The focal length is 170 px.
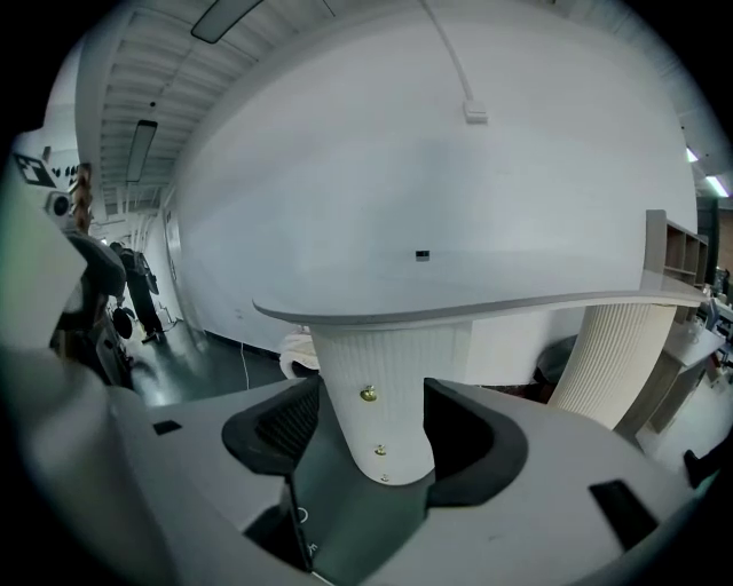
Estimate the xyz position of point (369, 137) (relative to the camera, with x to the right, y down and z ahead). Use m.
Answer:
(0.002, -0.666, 0.594)

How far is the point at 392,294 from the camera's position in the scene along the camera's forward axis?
0.630ft

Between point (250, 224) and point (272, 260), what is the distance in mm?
301

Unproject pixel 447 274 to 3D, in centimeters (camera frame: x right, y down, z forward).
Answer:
(12.6, -3.1, 26.4)

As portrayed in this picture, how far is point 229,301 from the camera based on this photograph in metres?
1.256

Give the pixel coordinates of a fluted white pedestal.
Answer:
(383, 390)

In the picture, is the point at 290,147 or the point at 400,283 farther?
the point at 290,147

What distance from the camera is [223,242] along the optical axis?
108.3 cm

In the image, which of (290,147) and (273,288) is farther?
(290,147)

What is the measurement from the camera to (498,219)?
538mm

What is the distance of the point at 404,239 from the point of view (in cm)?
67.8

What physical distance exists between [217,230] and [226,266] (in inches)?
12.09

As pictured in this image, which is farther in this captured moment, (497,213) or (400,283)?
(497,213)

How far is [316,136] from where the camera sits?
65.7 centimetres

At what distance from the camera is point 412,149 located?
560 millimetres

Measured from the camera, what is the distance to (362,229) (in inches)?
28.50

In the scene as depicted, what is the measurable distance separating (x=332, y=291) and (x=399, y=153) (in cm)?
67.9

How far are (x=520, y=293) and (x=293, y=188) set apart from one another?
99.3cm
